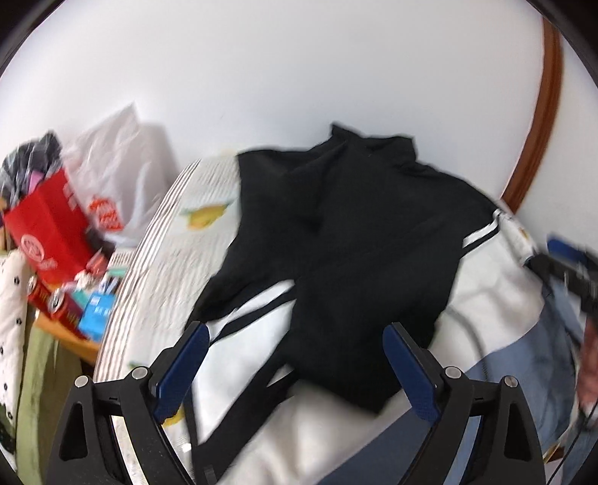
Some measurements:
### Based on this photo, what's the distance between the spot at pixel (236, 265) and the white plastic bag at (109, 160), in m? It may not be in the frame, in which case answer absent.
0.354 metres.

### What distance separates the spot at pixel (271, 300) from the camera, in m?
0.217 metres.

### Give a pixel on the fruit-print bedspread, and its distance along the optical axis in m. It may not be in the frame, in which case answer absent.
(178, 239), 0.279 metres

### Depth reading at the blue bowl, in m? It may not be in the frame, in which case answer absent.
absent

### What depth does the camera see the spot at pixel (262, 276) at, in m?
0.225 metres.

